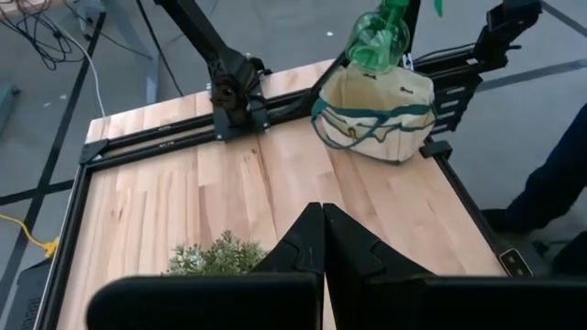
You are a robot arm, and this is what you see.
How do the spot at pixel x=376, y=38 and the spot at pixel x=288, y=269 compare, which is closer to the camera?
spot at pixel x=288, y=269

Give me the direct distance from the spot at pixel x=288, y=269 to the spot at pixel x=75, y=156. Use mm.
2385

How far from the camera would you say the spot at pixel x=454, y=134 is? Use mm.
1647

When you look at this picture and think about how far things are from the camera, which would you say is nearer, the spot at pixel x=492, y=243 or the spot at pixel x=245, y=30?
spot at pixel x=492, y=243

Distance of the spot at pixel x=75, y=156 from the lens? Use mm.
1947

What's the z-distance of the spot at pixel x=466, y=258 from the camera? Use mm.
472

Straight-line distance, the spot at pixel x=492, y=243 to the spot at pixel x=376, y=38? Use mm.
377

